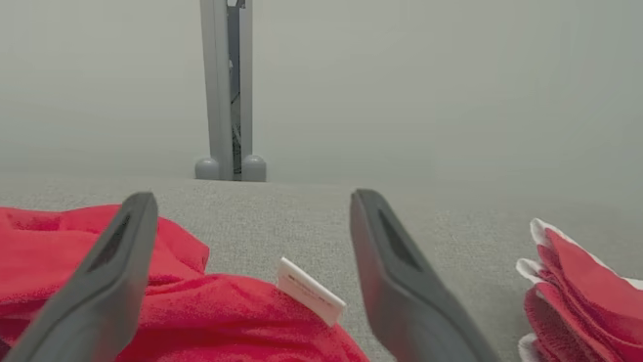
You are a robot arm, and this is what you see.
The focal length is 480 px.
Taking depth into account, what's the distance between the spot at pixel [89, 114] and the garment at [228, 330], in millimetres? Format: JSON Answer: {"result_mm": 625}
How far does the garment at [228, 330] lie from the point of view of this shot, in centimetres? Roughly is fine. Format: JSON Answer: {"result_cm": 18}
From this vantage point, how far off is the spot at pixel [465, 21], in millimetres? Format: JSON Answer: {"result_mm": 662}
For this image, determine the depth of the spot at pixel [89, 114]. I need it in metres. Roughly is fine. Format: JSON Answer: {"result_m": 0.69}
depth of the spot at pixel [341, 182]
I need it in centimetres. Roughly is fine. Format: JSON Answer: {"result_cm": 79}
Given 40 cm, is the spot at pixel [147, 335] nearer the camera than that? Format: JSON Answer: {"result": true}
